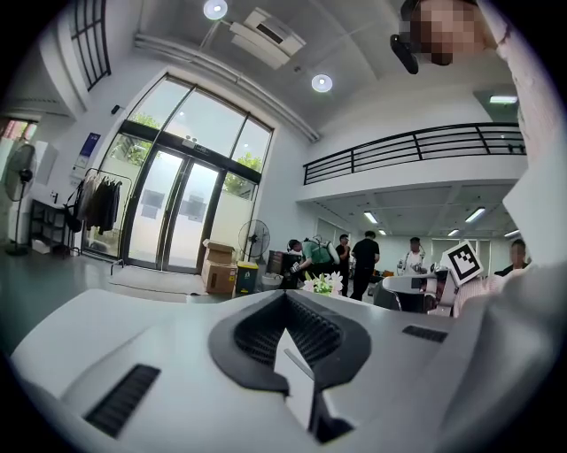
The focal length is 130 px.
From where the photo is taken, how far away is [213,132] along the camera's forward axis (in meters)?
2.512

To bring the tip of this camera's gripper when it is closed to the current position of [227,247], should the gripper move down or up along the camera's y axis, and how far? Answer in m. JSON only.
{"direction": "down", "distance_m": 0.332}

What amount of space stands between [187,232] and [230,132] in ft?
8.409

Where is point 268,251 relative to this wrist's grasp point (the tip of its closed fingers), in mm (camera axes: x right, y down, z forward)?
(-362, 542, 2991)

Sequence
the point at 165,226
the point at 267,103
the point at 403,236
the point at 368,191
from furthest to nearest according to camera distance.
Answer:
the point at 403,236
the point at 267,103
the point at 368,191
the point at 165,226

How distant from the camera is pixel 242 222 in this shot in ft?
10.038

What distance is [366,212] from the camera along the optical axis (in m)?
3.337

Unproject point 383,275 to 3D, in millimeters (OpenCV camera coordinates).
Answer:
(4707, 2339, 5301)

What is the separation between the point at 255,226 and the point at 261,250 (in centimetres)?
55.6

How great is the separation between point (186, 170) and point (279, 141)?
2.530 m

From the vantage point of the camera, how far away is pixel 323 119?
3.718 m

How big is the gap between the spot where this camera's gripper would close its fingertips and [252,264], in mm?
2351

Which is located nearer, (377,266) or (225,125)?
(225,125)

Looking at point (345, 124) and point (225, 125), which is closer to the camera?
point (225, 125)

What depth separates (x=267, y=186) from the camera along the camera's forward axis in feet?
10.421

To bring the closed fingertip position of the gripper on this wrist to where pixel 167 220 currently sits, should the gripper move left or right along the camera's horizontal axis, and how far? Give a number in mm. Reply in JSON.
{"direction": "left", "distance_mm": 2172}

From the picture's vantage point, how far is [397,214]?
140.66 inches

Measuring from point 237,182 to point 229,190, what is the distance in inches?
12.08

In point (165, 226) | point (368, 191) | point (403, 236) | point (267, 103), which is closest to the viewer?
point (165, 226)

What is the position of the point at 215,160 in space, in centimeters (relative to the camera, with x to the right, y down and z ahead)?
(-148.4, -144.1, 256.2)

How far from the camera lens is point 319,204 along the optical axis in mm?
4422

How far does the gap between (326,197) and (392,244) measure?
4955mm

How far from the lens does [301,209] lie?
3.905 metres

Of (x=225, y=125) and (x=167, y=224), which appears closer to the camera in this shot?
(x=167, y=224)

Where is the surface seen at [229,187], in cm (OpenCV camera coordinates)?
(-125.6, -90.5, 287.5)

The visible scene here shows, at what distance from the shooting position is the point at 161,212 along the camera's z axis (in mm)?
1972

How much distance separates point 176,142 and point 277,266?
10.778ft
